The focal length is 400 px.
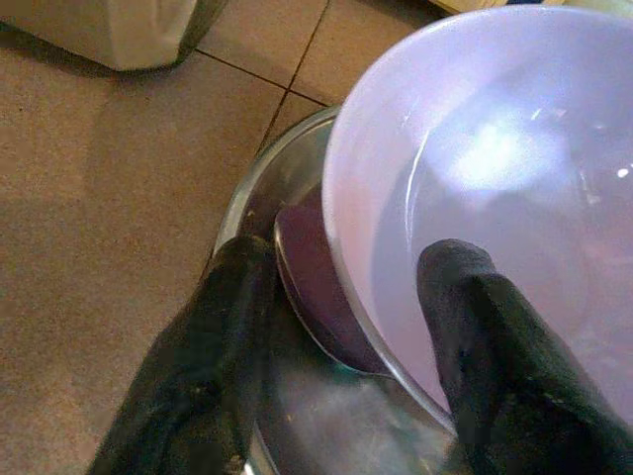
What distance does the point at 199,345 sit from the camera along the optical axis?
0.062 m

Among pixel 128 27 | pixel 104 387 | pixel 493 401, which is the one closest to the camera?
pixel 493 401

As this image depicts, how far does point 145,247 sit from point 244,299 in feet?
0.271

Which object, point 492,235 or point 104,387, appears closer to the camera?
point 104,387

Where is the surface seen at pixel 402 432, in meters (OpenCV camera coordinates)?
(0.025, 0.063, 0.125)

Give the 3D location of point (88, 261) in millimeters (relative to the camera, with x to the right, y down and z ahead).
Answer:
(-77, 9, 131)

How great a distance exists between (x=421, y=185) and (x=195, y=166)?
8.9cm

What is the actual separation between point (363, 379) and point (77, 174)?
125mm

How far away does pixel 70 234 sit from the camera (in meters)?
0.134

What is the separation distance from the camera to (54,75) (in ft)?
0.528

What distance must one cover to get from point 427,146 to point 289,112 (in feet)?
0.245

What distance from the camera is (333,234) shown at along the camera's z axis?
0.347 ft

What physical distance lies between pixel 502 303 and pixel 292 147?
4.20 inches

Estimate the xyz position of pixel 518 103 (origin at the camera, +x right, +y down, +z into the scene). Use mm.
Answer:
(72, -48, 145)

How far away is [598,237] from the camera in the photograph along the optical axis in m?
0.149

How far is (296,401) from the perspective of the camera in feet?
0.397

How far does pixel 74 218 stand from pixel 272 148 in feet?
0.243

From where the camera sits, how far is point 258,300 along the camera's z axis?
0.074m

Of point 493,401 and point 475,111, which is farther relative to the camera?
point 475,111

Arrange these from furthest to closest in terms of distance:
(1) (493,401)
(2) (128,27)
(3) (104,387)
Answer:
(2) (128,27)
(3) (104,387)
(1) (493,401)

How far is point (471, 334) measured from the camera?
0.071m

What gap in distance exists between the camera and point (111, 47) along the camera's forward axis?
0.469ft
